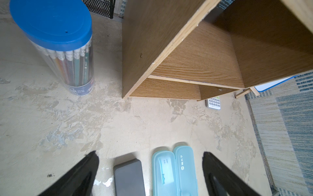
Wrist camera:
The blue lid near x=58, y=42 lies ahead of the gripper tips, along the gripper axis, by 60 millimeters.
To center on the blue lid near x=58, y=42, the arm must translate left.
